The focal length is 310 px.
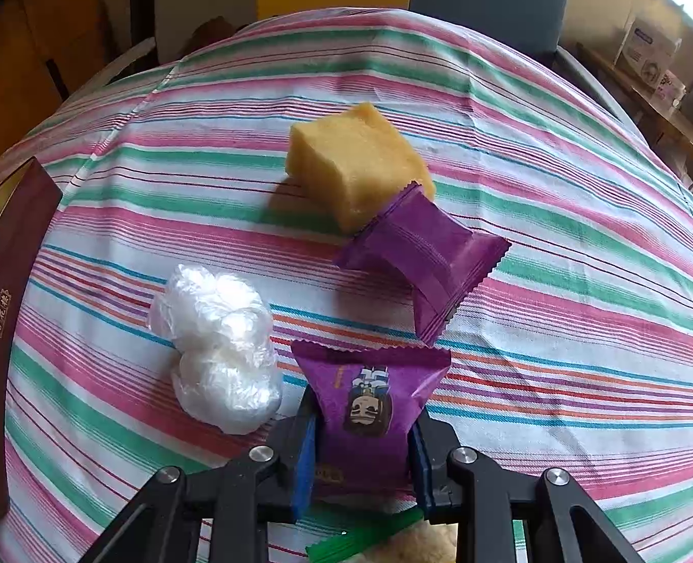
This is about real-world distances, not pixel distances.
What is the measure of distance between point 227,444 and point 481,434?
109mm

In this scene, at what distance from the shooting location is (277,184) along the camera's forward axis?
0.18 m

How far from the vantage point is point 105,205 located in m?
0.18

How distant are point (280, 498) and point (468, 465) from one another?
4.9cm

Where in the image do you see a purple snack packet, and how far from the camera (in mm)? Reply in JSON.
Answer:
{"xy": [368, 395], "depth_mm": 89}

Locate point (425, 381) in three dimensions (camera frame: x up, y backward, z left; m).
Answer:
(-0.031, -0.093, -0.025)

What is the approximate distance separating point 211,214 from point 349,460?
6.06 inches

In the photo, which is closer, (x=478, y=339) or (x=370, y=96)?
(x=478, y=339)

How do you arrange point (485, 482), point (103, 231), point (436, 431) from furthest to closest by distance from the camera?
point (103, 231) > point (436, 431) > point (485, 482)

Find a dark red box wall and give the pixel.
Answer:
(1, 304)

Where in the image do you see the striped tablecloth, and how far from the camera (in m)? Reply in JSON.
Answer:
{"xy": [593, 263], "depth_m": 0.160}

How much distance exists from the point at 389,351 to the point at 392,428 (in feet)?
0.09

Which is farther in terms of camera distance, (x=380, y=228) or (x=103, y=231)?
(x=103, y=231)

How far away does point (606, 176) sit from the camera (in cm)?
20.9

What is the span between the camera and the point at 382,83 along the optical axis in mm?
239

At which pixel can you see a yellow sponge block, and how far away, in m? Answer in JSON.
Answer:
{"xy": [358, 166], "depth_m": 0.151}

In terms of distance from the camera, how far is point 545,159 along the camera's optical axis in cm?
20.7

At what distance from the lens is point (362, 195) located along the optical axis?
0.15 m

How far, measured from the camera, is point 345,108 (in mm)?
229

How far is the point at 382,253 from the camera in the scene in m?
0.13

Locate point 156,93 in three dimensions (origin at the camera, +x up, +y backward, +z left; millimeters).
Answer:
(230, -275, 225)
